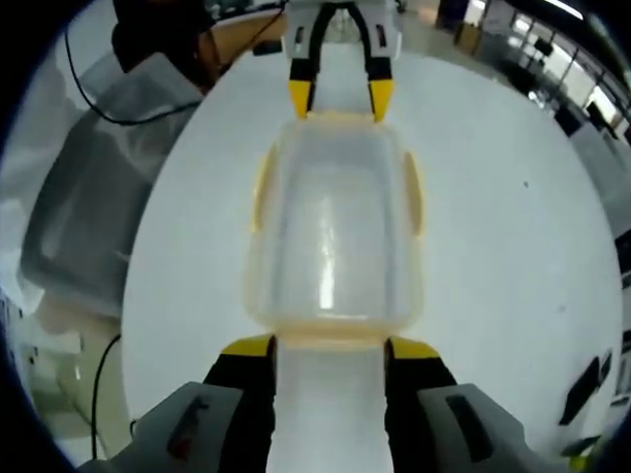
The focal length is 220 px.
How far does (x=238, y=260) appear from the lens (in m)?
0.204

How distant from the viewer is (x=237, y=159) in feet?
0.844

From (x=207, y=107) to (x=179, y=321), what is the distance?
14.28 inches

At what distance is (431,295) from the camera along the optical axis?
17.9cm

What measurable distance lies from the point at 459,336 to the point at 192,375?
26.3 centimetres

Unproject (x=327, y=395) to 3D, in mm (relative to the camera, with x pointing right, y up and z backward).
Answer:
(9, -135, -151)

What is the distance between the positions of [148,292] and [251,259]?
0.461 feet

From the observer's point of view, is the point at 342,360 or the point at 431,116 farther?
the point at 431,116

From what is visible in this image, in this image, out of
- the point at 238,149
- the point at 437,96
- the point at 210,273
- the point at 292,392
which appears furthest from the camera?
the point at 437,96

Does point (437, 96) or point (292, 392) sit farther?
point (437, 96)

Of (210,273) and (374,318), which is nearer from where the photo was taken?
(374,318)

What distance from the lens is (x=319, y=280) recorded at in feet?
0.583

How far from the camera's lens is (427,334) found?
16.5 cm

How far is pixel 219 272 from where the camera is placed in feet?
0.656

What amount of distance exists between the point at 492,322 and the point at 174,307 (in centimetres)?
33.4

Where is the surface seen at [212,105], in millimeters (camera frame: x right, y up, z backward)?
(-196, 245, -325)

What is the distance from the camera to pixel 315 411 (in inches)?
5.72

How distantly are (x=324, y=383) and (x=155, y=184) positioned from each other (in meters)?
0.334

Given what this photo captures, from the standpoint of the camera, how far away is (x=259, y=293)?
18.3 centimetres

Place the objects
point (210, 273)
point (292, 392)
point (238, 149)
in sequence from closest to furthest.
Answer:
1. point (292, 392)
2. point (210, 273)
3. point (238, 149)

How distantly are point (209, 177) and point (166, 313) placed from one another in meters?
0.171

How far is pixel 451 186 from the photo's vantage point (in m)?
0.226

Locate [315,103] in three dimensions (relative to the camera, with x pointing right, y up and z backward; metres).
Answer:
(-0.002, 0.207, -0.297)
